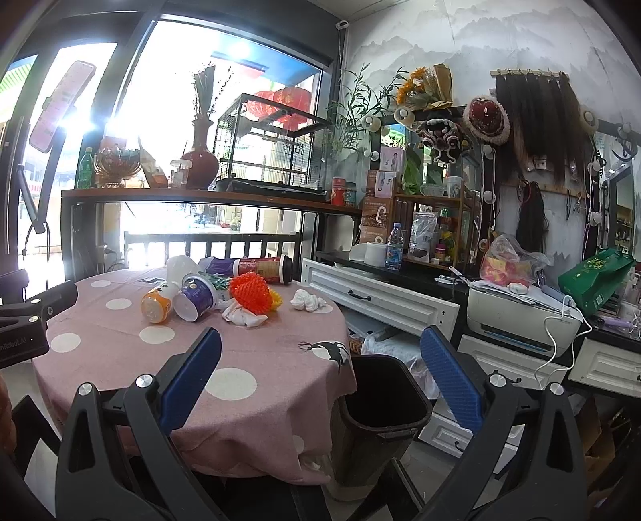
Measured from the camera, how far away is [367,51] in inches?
53.85

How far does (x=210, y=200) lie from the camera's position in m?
0.899

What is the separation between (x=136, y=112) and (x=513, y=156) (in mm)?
2085

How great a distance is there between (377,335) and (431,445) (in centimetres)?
60.2

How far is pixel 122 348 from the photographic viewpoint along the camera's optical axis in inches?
10.83

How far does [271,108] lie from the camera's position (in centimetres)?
114.2

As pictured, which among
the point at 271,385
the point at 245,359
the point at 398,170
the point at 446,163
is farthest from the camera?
the point at 398,170

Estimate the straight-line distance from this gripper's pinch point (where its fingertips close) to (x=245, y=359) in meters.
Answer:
0.266

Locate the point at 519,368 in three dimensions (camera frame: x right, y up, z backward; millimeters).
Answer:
(629, -345, -539)

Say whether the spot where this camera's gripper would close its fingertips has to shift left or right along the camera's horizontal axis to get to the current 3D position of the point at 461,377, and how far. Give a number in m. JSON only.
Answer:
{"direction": "right", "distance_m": 0.049}

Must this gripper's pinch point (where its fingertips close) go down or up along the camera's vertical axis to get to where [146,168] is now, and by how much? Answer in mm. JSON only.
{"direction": "up", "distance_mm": 392}

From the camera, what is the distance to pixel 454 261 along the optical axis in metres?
0.873

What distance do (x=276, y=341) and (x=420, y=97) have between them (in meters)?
1.339

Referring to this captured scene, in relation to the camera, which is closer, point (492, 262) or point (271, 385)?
point (271, 385)

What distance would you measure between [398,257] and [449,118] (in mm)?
731

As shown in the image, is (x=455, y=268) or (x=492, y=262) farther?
(x=455, y=268)

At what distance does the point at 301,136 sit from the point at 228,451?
68.96 inches

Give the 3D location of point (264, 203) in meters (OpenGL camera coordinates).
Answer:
(-0.258, 0.252, -1.072)

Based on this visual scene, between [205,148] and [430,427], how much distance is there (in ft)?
5.435

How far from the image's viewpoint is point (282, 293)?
670 mm

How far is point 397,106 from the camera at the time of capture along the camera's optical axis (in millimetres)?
1149

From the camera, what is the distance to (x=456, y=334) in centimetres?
71.9

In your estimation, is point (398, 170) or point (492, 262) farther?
point (398, 170)

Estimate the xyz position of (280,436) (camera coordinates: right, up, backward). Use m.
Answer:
(-0.049, -0.210, -0.237)

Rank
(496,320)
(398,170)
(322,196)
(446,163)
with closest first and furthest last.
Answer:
(496,320)
(446,163)
(398,170)
(322,196)

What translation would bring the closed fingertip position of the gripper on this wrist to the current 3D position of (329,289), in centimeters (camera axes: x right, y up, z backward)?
(3.2, -9.7, -96.1)

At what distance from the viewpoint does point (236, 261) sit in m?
0.734
